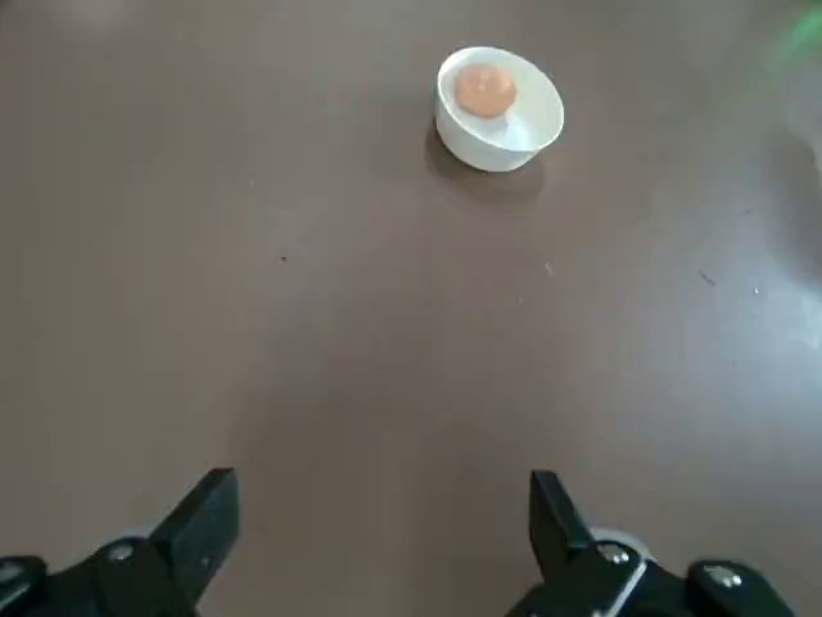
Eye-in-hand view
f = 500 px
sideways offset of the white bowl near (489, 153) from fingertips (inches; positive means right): +3
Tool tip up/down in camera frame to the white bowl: up
